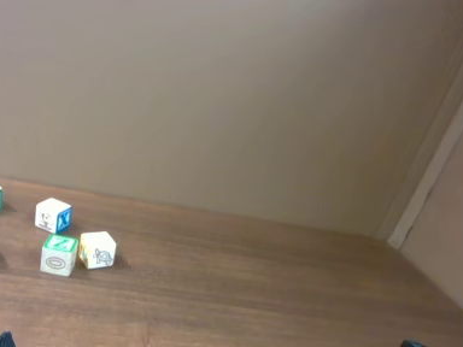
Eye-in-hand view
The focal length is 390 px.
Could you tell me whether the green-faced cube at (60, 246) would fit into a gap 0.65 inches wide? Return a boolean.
false

